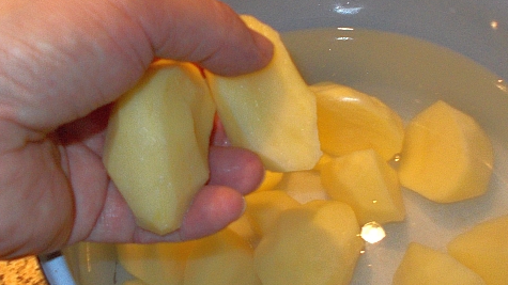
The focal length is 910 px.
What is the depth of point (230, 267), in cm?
40.3
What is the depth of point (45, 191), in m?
0.341
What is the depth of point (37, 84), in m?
0.313
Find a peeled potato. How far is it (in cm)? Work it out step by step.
Location: (162, 144)
Edge pixels: (149, 230), (172, 61)
Apparent size = √((172 - 149)² + (230 - 61)²) = 171 px
Physical size ≈ 6.6 cm
Distance = focal length × physical size / apparent size = 910 × 6.6 / 171 = 35.1 cm
